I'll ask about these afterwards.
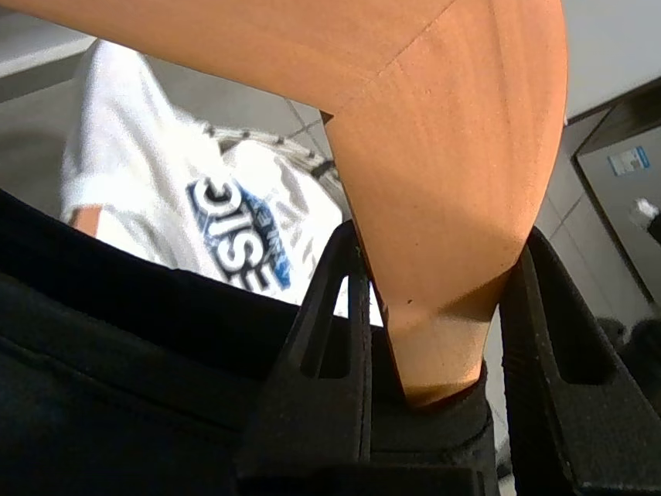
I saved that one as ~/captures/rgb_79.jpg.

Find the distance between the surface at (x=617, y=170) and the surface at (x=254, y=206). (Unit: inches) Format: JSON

{"answer_in": 46.2}

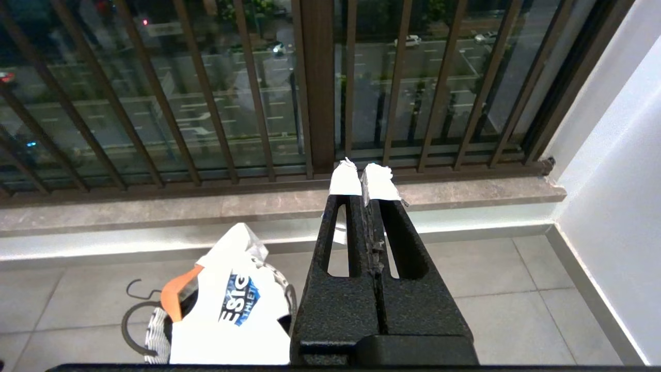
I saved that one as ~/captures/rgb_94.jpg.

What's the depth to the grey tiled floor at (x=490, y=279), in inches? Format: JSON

{"answer_in": 48.6}

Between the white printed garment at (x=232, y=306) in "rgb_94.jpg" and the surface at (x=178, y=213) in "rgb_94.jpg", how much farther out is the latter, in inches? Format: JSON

{"answer_in": 10.6}

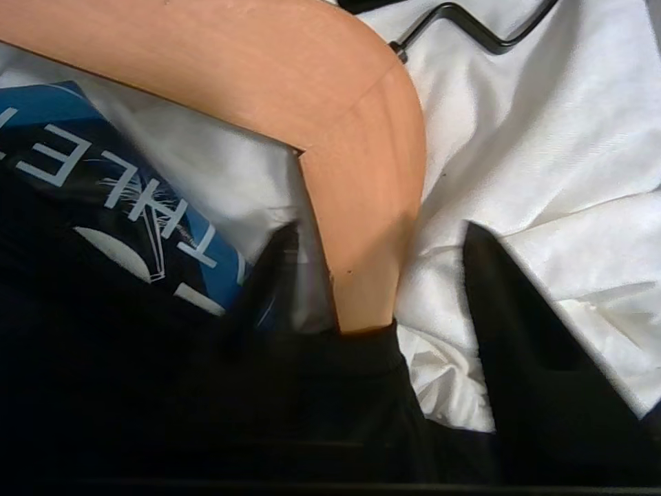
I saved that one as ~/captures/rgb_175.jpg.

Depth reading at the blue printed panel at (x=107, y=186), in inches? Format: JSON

{"answer_in": 6.3}

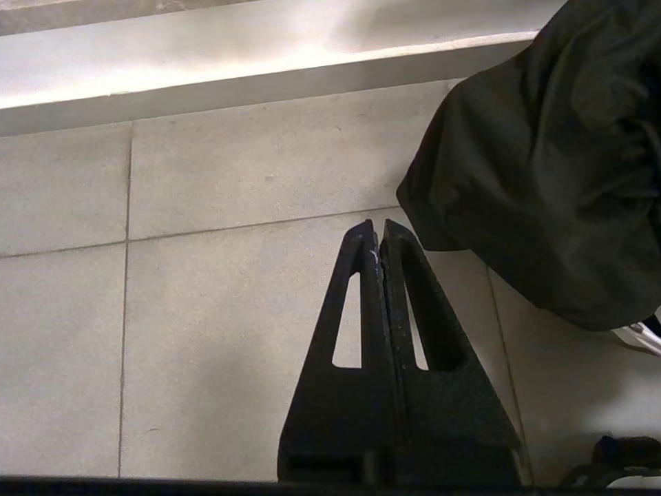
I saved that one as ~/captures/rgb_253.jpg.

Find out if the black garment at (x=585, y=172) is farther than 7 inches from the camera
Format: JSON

{"answer": true}

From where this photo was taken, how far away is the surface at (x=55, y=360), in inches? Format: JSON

{"answer_in": 29.0}

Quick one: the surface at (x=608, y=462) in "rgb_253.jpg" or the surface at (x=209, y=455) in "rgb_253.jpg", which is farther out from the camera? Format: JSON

{"answer": "surface at (x=209, y=455) in \"rgb_253.jpg\""}

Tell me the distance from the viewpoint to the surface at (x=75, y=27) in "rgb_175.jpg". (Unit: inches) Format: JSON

{"answer_in": 5.1}

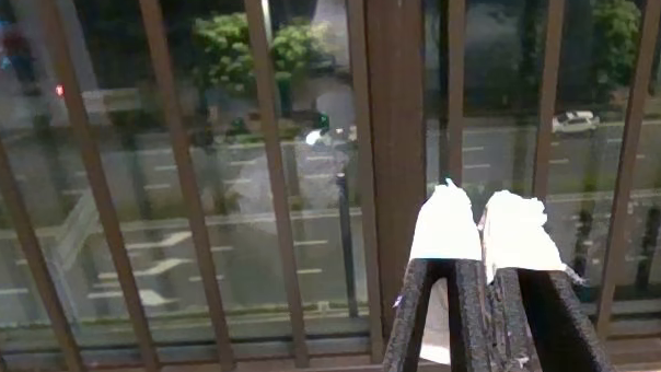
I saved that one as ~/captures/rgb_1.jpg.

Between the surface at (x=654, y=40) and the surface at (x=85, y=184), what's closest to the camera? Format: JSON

{"answer": "surface at (x=654, y=40)"}

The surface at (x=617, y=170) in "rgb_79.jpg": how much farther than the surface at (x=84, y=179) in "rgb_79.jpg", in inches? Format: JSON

{"answer_in": 33.7}

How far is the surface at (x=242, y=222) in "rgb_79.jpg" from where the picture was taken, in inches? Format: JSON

{"answer_in": 22.3}

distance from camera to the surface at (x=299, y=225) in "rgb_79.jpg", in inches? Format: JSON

{"answer_in": 23.5}

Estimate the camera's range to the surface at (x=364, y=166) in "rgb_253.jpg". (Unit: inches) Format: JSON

{"answer_in": 30.9}

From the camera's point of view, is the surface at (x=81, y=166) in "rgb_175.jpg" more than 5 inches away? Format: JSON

{"answer": true}

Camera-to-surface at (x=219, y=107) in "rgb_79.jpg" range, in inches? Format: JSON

{"answer_in": 38.1}

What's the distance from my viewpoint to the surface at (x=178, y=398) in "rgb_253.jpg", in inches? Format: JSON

{"answer_in": 28.0}

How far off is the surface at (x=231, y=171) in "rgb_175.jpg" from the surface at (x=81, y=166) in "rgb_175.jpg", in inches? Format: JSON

{"answer_in": 2.0}

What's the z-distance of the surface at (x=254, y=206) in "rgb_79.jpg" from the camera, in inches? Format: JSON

{"answer_in": 22.7}

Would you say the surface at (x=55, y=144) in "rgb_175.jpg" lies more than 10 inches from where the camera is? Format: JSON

{"answer": false}

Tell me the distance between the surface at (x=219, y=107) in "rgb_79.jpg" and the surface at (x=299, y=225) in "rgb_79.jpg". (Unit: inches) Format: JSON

{"answer_in": 18.4}

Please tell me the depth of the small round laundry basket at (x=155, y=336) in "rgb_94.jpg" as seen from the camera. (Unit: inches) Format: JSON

{"answer_in": 32.6}

